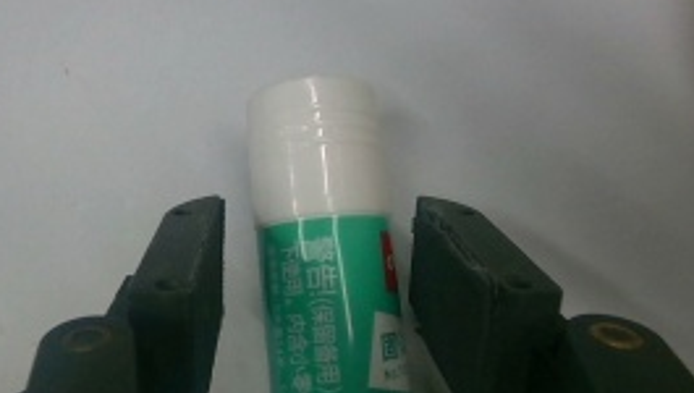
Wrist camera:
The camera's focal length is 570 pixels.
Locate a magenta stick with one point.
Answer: Can't see any magenta stick
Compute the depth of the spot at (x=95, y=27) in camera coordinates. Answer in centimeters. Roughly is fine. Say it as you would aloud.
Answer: Thirteen centimetres
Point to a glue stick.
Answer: (x=326, y=289)
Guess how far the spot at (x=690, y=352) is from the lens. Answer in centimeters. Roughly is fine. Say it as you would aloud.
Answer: Eleven centimetres
